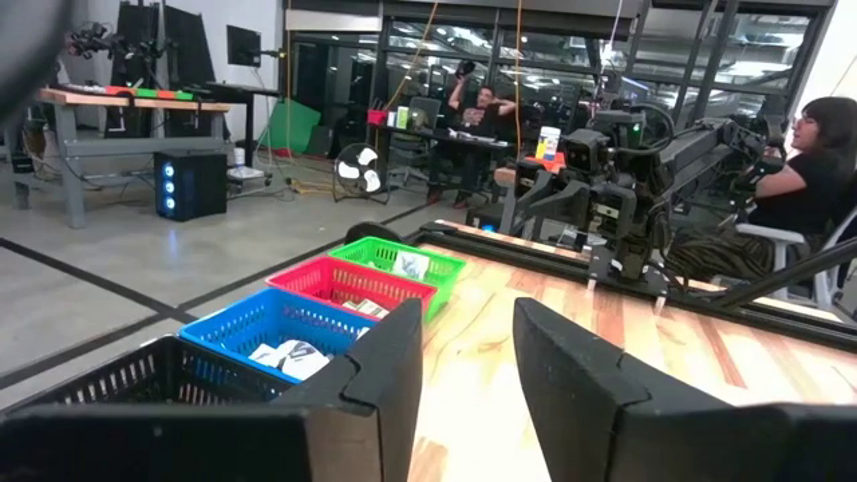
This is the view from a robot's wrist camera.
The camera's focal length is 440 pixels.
> which way to nudge the arm for the blue bin at (275,316), left or right
Tell me briefly.
Looks like left.
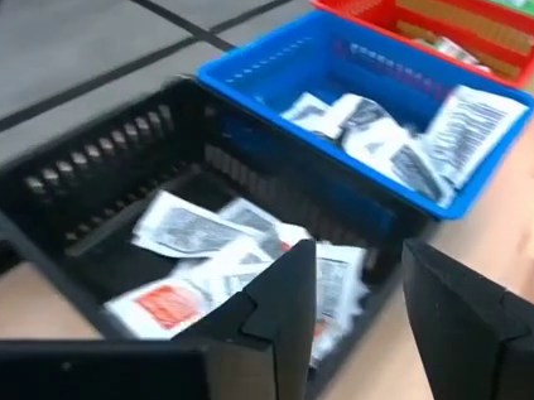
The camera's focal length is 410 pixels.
> which way to nudge the arm for the white packet at (477,116), left or right
Tell me briefly.
Looks like right.
